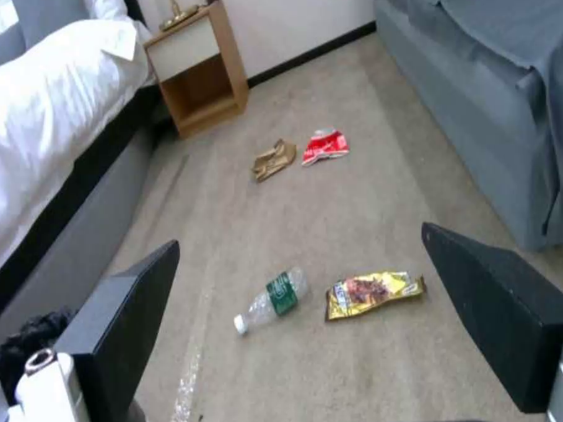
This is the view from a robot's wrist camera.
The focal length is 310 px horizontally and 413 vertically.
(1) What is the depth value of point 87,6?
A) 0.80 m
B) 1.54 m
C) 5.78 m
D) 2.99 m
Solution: B
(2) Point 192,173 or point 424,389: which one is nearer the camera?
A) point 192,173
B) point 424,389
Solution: B
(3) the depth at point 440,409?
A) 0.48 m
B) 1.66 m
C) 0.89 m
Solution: A
